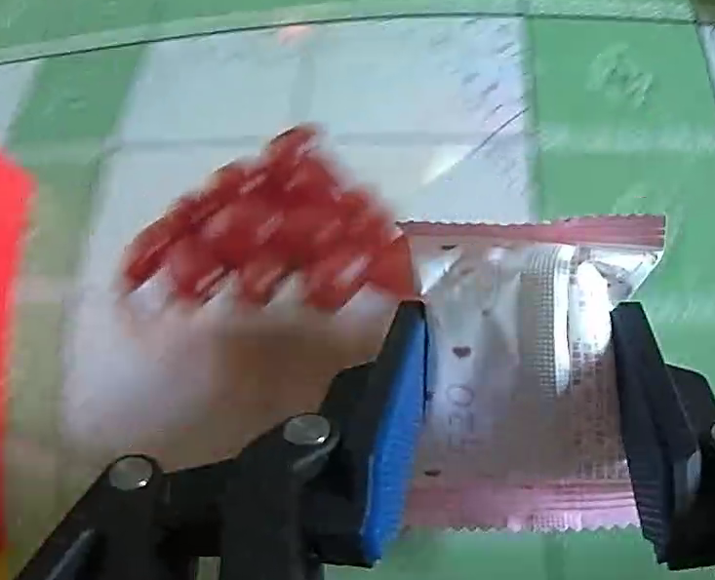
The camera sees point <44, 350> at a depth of 17.2 cm.
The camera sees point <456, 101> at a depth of 16.5 cm.
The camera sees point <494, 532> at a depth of 13.1 cm.
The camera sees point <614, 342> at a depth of 10.5 cm.
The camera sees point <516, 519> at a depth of 11.3 cm.
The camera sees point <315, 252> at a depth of 16.0 cm.
